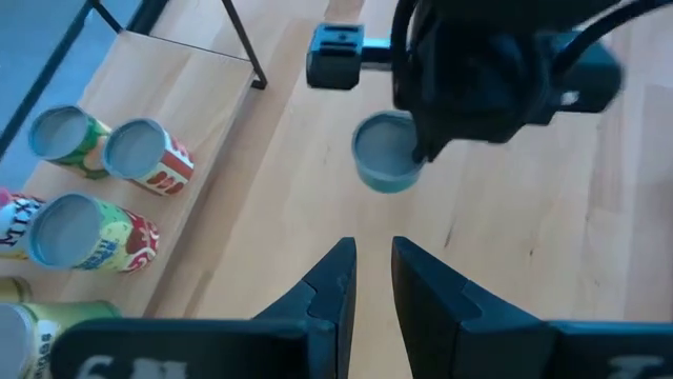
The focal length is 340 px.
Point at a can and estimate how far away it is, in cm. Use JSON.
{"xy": [87, 235], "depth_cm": 28.2}
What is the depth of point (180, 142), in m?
0.39
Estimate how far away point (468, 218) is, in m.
0.39
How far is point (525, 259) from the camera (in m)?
0.37
